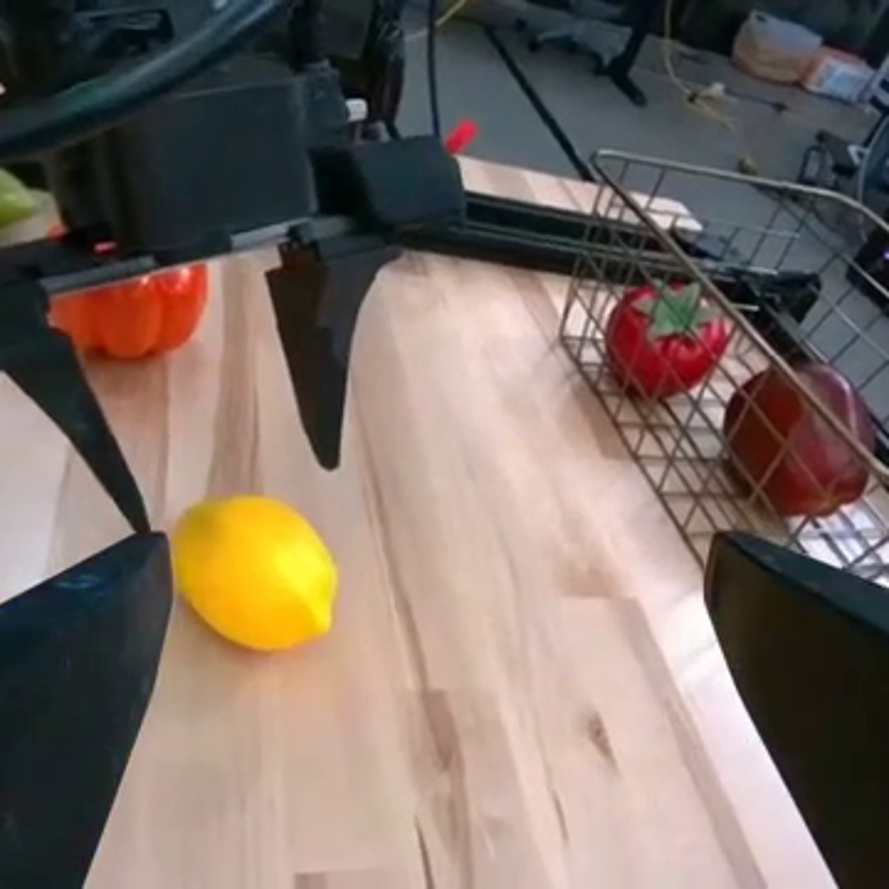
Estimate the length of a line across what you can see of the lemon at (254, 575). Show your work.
Physical span ~ 5.5 cm
Edge pixels: (242, 498), (267, 649)
Apparent span = sqrt((267 - 242)**2 + (649 - 498)**2) = 153 px
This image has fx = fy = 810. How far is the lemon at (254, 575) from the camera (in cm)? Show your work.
Depth = focal length * physical span / apparent span = 810 * 5.5 / 153 = 29.1 cm
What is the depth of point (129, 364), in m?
0.408
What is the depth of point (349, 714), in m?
0.300
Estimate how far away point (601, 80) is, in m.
4.119
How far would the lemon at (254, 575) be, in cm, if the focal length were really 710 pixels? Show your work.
Depth = focal length * physical span / apparent span = 710 * 5.5 / 153 = 25.5 cm
